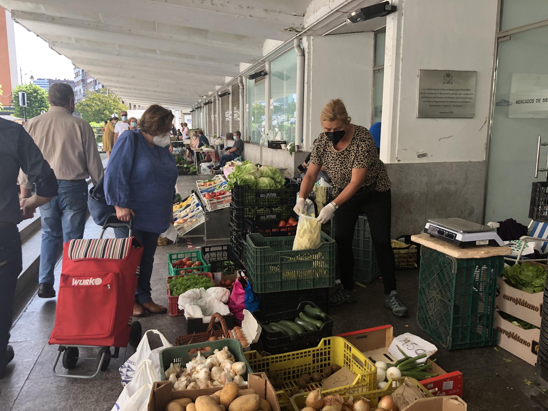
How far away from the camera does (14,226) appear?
3.01 meters

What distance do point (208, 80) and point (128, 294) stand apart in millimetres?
16871

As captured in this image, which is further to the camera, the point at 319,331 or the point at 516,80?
the point at 516,80

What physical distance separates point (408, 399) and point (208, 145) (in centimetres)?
1656

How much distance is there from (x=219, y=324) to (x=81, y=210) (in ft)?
7.35

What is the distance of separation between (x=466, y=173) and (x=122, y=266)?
5.12 metres

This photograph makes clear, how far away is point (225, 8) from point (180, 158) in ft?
26.3

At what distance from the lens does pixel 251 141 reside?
14516 millimetres

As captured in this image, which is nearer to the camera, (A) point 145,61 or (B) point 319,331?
(B) point 319,331

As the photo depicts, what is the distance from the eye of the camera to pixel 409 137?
5.84 meters

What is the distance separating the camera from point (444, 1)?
223 inches

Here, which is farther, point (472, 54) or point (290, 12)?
point (290, 12)

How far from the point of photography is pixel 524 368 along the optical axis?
3229 mm

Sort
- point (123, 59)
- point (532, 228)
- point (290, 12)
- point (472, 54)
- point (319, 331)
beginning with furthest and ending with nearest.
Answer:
1. point (123, 59)
2. point (290, 12)
3. point (472, 54)
4. point (532, 228)
5. point (319, 331)

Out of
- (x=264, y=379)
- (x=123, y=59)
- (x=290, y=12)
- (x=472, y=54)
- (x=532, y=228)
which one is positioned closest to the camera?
(x=264, y=379)

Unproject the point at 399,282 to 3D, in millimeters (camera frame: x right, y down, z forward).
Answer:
(1575, 962, 5168)

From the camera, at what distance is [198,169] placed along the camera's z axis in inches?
567

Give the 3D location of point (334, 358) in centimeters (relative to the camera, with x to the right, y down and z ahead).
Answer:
(41, 105, 283)

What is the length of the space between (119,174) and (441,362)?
314 cm

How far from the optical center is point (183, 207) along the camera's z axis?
24.1ft

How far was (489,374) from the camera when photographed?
124 inches

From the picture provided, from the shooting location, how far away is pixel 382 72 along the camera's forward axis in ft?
26.7

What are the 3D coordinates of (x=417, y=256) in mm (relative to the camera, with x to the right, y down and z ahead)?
(1973, 693, 5637)
